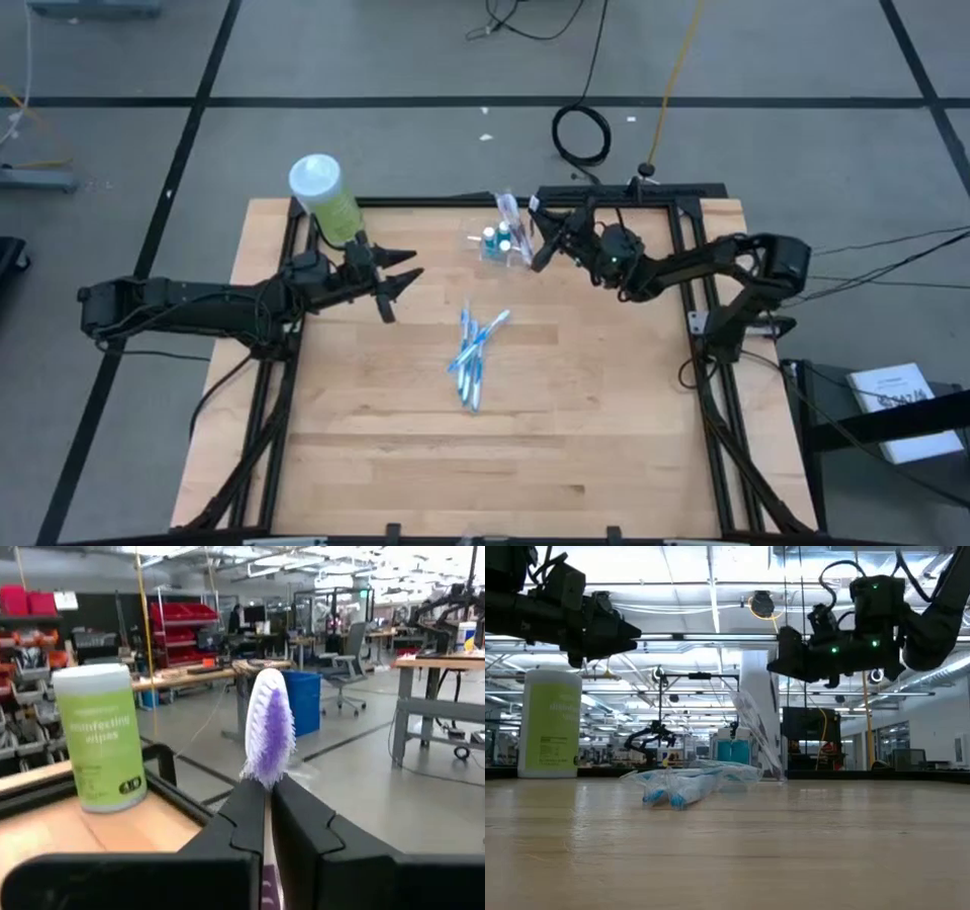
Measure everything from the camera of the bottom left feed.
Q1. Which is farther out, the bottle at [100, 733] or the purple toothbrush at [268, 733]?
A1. the bottle

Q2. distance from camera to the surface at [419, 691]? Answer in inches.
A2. approximately 112.1 inches

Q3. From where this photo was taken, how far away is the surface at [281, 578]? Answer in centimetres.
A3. approximately 575.0 centimetres

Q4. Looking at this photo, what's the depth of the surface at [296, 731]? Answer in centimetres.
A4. approximately 335.7 centimetres

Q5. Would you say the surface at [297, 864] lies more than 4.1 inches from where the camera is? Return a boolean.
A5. false

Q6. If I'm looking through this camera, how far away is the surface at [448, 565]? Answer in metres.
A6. approximately 5.133 metres

